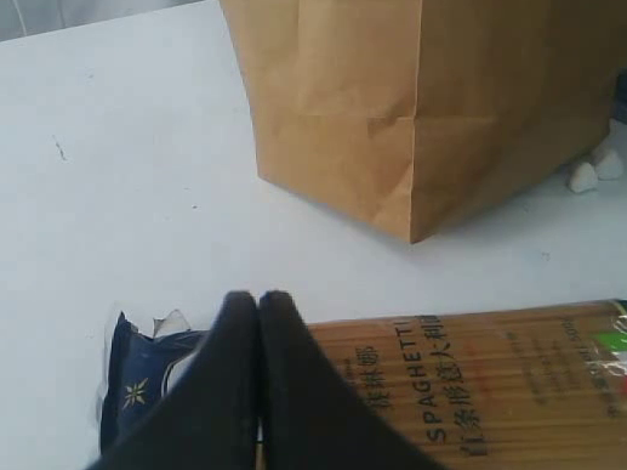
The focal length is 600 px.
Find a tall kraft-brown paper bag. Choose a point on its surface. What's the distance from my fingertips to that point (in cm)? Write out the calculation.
Where the fingertips would meet: at (256, 334), depth ≈ 12.0 cm
Tall kraft-brown paper bag: at (432, 56), depth ≈ 26.4 cm
Ahead = object depth - fingertip depth = 26.4 - 12.0 = 14.4 cm
Right of the fingertips ≈ 7.9 cm
Down from the fingertips ≈ -8.4 cm
Straight-line distance = √(ahead² + right² + down²) = √(14.4² + 7.9² + (-8.4)²) = 18.4 cm
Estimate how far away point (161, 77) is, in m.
0.59
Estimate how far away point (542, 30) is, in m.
0.29
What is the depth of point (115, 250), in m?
0.38
